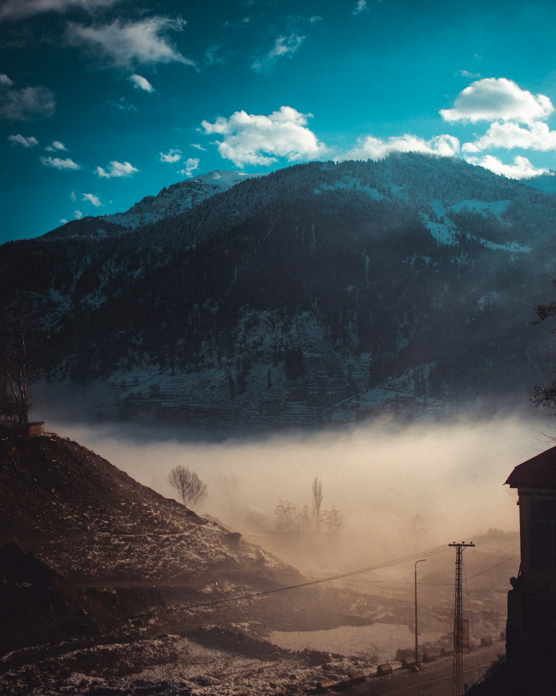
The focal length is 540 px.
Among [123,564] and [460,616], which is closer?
[460,616]

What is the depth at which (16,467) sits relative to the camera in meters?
50.5

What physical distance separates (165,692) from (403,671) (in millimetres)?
17038

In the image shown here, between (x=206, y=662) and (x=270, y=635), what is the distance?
815 cm

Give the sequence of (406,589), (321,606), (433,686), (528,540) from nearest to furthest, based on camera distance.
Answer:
(528,540)
(433,686)
(321,606)
(406,589)

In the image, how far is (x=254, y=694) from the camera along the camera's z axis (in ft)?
109

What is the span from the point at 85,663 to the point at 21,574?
9003 millimetres

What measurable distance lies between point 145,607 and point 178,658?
6.97m

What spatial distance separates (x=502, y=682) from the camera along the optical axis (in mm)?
13801

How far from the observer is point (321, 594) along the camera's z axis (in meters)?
56.4

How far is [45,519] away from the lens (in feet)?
158

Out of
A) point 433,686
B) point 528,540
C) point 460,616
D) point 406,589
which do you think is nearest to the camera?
point 528,540

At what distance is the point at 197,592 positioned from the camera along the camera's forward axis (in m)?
48.4

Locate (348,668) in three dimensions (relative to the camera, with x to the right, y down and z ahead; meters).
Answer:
(5.12, 23.27, 39.09)

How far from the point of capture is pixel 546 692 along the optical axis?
13.3m

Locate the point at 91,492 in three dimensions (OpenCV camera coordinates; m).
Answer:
(-18.85, 14.65, 54.20)

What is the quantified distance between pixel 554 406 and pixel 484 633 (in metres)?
47.7

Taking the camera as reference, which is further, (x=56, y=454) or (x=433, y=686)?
(x=56, y=454)

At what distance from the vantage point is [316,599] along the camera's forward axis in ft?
180

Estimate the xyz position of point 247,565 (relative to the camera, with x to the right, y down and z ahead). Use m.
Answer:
(-3.25, 23.04, 56.83)

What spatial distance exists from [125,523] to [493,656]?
34741 mm

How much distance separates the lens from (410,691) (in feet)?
112

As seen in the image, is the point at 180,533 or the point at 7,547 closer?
the point at 7,547
